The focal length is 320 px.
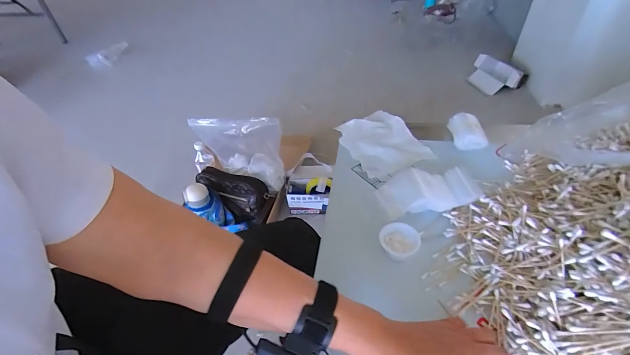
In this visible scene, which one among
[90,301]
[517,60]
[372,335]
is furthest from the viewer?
[517,60]

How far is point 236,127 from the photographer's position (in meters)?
0.94

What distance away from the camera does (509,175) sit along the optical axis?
534 millimetres

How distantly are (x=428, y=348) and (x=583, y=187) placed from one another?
34.2 centimetres

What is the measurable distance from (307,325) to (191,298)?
109 mm

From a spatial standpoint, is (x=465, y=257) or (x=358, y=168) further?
(x=358, y=168)

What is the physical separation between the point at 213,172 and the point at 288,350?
2.725 feet

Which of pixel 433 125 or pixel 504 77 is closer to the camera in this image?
pixel 433 125

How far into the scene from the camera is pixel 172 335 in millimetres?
385

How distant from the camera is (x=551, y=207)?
1.409 ft

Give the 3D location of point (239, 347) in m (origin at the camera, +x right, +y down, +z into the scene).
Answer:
(-0.190, 0.430, 0.802)

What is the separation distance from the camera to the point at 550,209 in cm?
42.6

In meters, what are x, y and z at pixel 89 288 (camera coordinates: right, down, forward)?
(-0.255, 0.126, 0.359)

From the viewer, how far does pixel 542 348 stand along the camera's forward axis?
327 millimetres

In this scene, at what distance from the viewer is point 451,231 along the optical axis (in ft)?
1.51

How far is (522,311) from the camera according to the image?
36.6cm

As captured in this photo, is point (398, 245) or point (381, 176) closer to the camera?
point (398, 245)

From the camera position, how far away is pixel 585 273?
1.118 ft

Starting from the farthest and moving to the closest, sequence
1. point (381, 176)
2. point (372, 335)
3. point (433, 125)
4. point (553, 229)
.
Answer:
point (433, 125) → point (381, 176) → point (553, 229) → point (372, 335)

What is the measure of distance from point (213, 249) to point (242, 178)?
75.8 cm

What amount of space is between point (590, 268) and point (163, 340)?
48.8 centimetres

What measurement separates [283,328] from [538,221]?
35.5 centimetres

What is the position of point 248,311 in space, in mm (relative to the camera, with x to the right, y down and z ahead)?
(-60, 122, 288)
